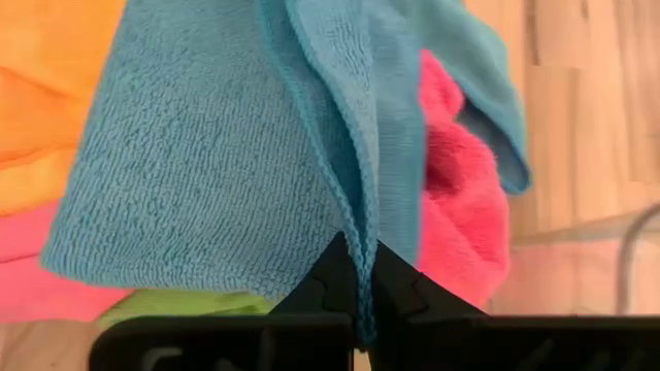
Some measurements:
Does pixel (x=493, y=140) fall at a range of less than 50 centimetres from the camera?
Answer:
yep
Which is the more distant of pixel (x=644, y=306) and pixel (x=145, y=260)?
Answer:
Pixel (x=644, y=306).
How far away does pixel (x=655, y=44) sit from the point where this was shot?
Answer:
The depth is 24.6 centimetres.
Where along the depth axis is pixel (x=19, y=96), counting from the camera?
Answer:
Roughly 21.2 centimetres from the viewpoint.
